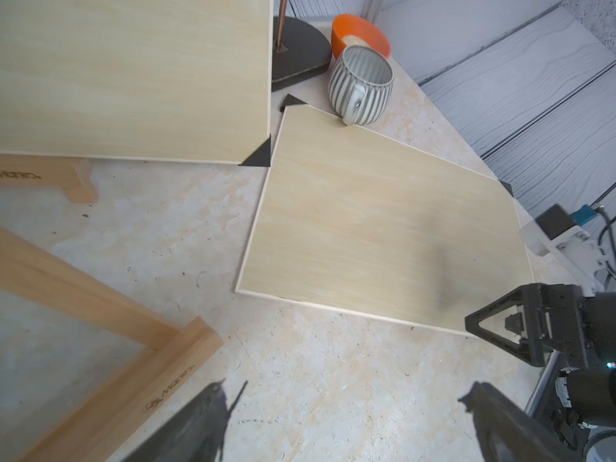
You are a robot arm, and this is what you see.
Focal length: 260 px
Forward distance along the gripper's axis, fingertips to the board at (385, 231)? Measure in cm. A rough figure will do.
The board at (385, 231) is 27 centimeters ahead.
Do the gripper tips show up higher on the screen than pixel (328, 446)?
Yes.
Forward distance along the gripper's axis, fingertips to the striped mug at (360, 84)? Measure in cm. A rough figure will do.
The striped mug at (360, 84) is 36 centimeters ahead.
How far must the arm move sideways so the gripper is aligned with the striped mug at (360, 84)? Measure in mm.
It comes to 26 millimeters right.
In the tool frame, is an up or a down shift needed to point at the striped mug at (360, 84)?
The gripper should go up.
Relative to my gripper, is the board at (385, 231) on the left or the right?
From what I can see, right.
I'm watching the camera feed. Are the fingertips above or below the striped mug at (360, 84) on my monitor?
The fingertips appear below the striped mug at (360, 84) in the photo.
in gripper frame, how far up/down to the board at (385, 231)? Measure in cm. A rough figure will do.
You'd move 6 centimeters down.
